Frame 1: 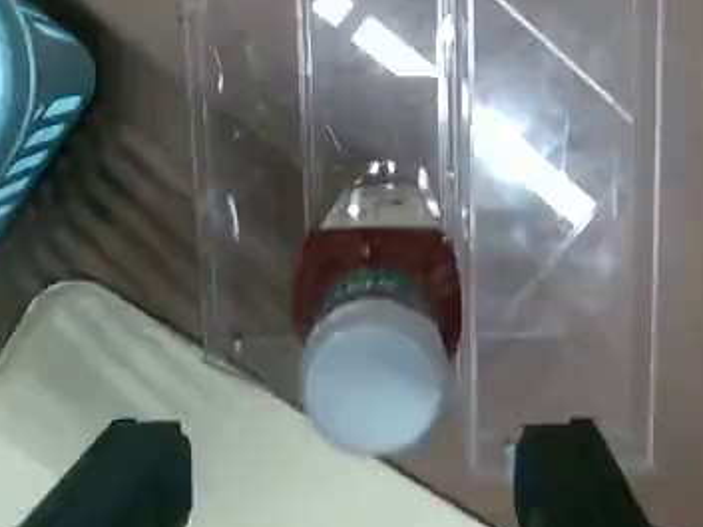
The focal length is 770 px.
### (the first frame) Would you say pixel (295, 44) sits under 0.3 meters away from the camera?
No.

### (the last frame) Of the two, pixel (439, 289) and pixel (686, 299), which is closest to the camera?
Pixel (439, 289).

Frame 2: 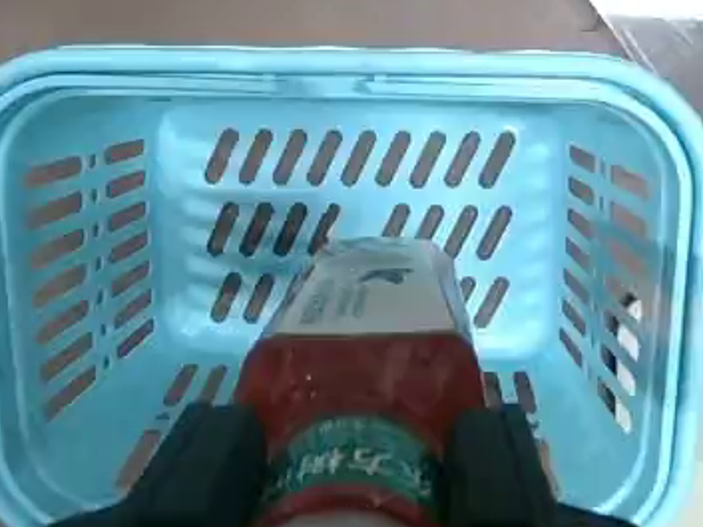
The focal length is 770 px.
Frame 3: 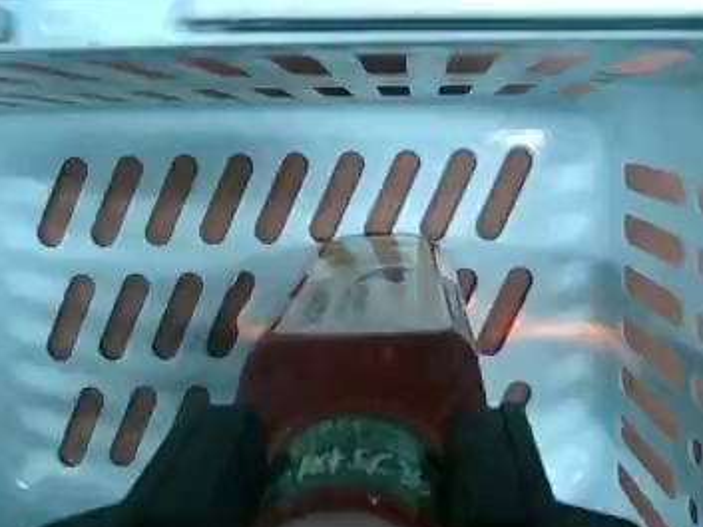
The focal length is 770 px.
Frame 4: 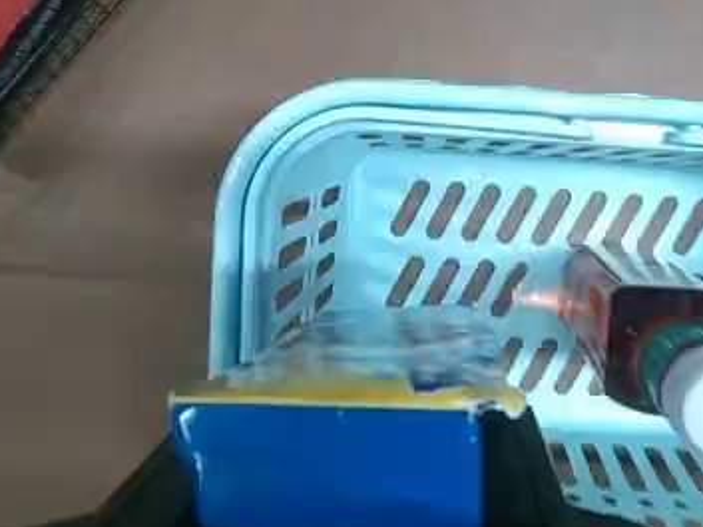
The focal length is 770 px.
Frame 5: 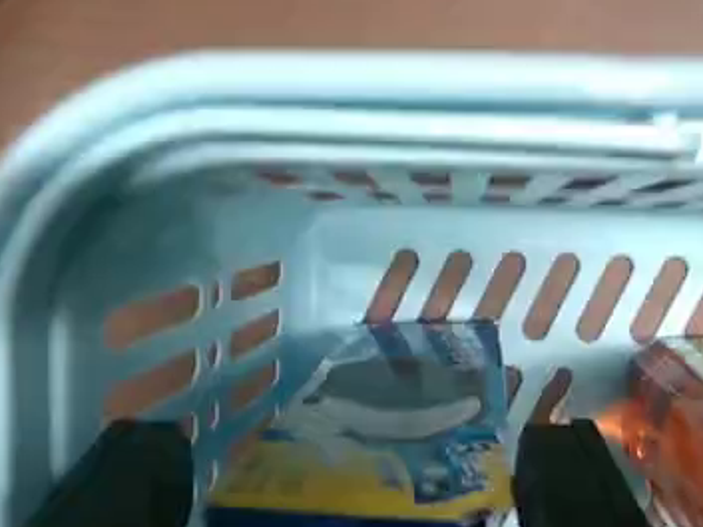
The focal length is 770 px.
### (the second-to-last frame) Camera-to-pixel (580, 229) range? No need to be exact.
0.47 meters.

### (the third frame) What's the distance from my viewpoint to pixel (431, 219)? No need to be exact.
0.30 meters.

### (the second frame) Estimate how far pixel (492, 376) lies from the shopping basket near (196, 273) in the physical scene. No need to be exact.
0.20 meters.

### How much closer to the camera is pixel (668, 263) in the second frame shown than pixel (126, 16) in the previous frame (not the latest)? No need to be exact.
0.15 meters.

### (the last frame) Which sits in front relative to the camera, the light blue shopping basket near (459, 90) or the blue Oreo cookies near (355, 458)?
The light blue shopping basket.

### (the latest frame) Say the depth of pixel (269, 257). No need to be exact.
0.29 meters.

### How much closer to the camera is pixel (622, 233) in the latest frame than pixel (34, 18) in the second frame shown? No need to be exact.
0.18 meters.

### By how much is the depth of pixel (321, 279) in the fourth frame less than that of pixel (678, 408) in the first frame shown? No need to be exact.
0.06 meters.

